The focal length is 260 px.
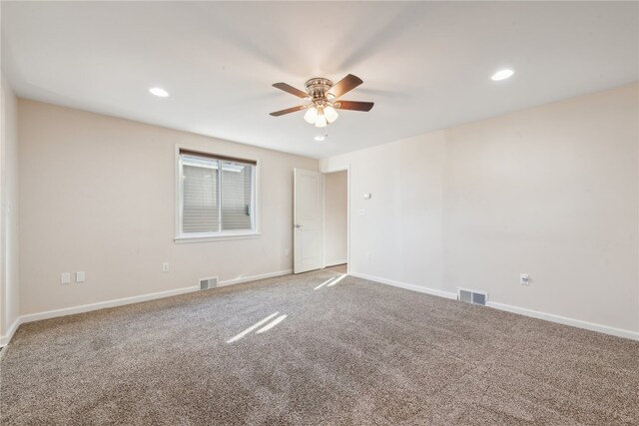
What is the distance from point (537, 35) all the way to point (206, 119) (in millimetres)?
3404

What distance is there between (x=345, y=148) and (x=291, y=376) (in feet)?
12.6

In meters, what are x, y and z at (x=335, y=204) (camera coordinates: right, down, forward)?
(0.39, -0.21, 6.18)

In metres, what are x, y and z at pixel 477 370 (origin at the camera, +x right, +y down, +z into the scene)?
(1.20, 1.20, 2.00)

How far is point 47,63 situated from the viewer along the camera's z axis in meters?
2.19

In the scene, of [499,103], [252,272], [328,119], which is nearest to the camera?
[328,119]

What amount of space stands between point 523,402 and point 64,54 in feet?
13.5

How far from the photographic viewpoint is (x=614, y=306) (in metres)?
2.62

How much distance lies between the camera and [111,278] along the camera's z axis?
11.0 ft

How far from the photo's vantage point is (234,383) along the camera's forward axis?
1.83 meters

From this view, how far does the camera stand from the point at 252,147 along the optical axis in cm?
475

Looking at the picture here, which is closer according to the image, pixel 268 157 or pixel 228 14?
pixel 228 14

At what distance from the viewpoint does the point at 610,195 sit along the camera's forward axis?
2.63m

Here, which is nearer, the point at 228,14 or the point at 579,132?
the point at 228,14

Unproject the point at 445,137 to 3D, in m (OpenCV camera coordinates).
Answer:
(1.83, -1.10, 3.82)

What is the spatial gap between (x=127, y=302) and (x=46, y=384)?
1747 millimetres

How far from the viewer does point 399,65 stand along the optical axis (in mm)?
2191

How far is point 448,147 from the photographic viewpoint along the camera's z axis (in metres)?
3.79

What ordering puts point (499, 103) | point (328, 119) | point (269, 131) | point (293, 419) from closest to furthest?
point (293, 419), point (328, 119), point (499, 103), point (269, 131)

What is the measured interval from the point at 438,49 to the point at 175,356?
10.5 feet

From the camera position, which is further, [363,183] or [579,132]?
[363,183]

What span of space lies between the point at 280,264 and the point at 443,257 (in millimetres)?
2902

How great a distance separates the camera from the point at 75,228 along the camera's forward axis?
3.14m
